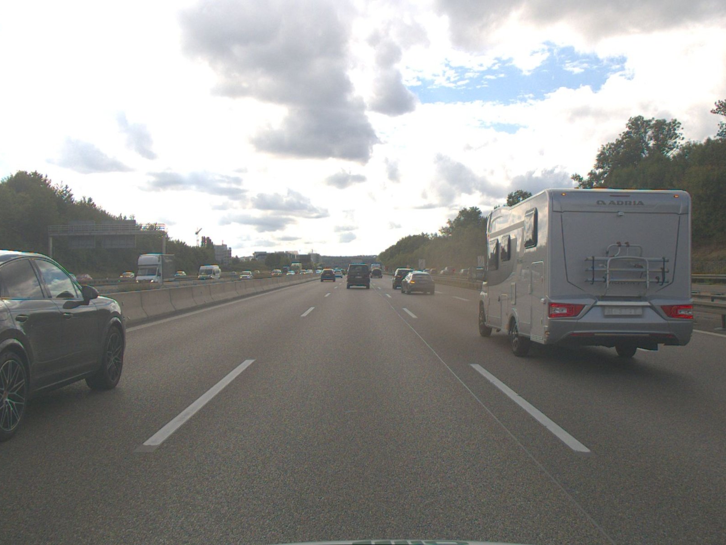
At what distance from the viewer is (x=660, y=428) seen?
24.0ft

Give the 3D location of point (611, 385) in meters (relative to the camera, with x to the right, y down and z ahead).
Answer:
(3.36, 1.46, 9.87)

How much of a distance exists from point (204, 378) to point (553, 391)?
4.76 metres

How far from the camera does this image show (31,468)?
18.6 ft

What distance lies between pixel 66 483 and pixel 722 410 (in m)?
6.76

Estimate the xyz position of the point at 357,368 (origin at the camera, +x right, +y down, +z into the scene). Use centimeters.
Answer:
(-8, 143, 1145)

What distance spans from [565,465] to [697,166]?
66.0 meters

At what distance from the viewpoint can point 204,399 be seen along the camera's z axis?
8606 mm

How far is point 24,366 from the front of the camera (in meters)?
6.79

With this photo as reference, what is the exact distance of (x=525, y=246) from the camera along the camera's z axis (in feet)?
42.5

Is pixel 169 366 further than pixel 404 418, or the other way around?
pixel 169 366

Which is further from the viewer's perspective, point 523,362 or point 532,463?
point 523,362

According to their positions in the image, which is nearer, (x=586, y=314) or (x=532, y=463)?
(x=532, y=463)

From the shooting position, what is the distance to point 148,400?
28.0 ft

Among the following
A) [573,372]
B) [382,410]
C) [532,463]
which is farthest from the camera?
[573,372]

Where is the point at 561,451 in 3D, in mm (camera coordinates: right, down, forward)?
(1700, 1461, 6276)

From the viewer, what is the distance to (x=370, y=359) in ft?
41.3

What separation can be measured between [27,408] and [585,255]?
7237 millimetres

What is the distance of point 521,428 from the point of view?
714cm

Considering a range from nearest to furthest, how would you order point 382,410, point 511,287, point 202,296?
1. point 382,410
2. point 511,287
3. point 202,296

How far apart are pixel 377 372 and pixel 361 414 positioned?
3.19 m

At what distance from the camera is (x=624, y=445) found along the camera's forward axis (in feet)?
21.4

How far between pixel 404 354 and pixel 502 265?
3.01m
